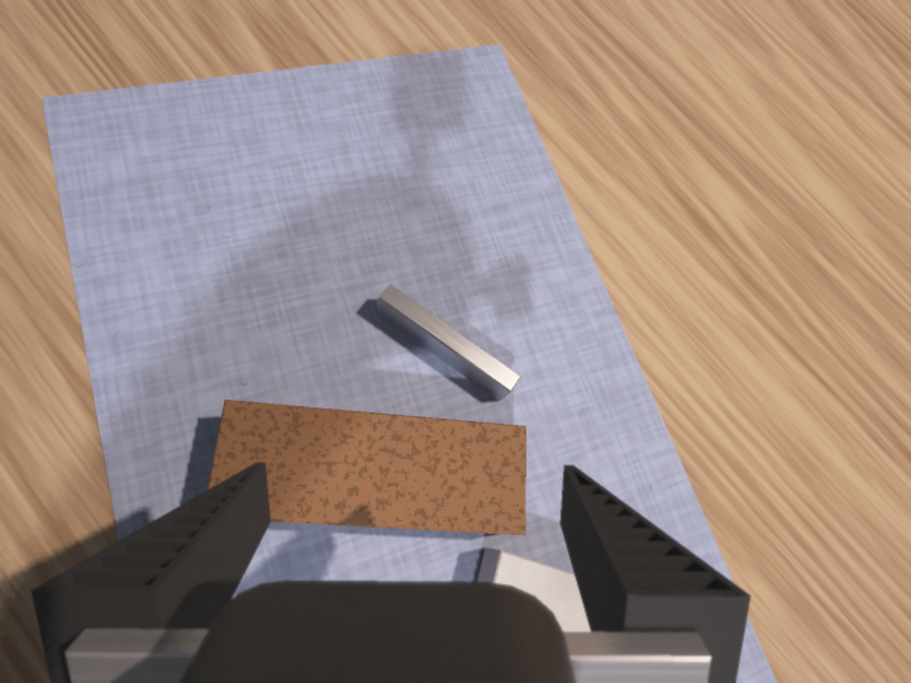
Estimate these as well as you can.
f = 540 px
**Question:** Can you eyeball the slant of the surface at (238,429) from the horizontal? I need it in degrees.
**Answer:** 0

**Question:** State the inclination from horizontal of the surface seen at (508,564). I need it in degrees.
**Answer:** 0

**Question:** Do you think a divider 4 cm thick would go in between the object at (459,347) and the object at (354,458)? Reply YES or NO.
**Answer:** NO

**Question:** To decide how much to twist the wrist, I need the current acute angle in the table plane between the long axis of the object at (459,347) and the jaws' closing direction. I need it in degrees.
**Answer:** 34

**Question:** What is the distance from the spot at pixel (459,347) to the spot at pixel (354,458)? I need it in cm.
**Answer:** 8

